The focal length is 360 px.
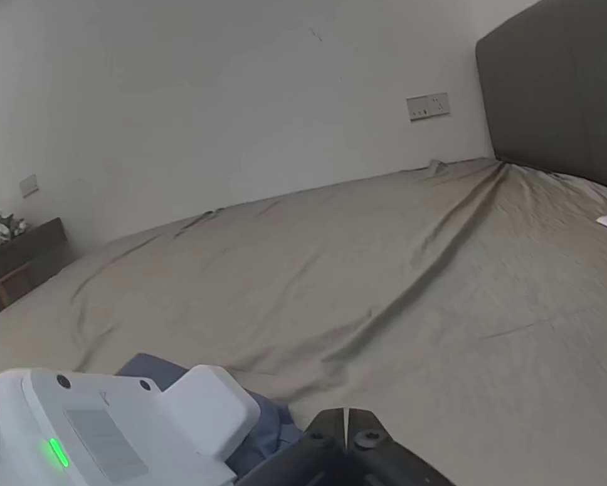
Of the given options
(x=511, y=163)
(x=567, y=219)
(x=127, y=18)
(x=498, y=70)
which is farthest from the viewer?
(x=127, y=18)

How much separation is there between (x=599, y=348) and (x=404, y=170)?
1252 mm

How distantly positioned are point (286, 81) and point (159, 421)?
145.5cm

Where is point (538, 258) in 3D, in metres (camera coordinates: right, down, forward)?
(0.346, 0.020, 0.450)

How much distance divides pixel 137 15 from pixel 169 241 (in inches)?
43.39

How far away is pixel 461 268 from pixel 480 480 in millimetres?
351

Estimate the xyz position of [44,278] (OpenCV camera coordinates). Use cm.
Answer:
(-153.9, 18.7, 175.8)

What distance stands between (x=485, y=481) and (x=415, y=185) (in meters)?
1.015

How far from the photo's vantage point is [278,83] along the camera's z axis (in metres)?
1.403

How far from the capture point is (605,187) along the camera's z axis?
610 millimetres

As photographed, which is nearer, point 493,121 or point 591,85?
point 591,85

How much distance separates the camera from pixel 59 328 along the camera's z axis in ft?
2.378

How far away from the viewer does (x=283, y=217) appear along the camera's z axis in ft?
3.696

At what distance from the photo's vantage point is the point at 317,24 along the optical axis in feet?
4.264

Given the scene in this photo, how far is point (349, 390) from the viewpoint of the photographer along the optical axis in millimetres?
324

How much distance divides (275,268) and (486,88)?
43.99 inches

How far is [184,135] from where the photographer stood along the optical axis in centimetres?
152.5

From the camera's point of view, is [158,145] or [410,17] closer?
[410,17]

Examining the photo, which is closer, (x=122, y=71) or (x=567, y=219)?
(x=567, y=219)

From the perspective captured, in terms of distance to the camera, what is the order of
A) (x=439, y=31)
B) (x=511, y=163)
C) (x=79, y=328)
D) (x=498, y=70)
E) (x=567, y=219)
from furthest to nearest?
(x=439, y=31) > (x=511, y=163) > (x=498, y=70) > (x=79, y=328) > (x=567, y=219)

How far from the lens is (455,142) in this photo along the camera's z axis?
137.9 cm

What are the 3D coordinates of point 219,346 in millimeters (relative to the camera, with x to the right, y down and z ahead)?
(-119, 141, 475)

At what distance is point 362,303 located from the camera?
1.581ft
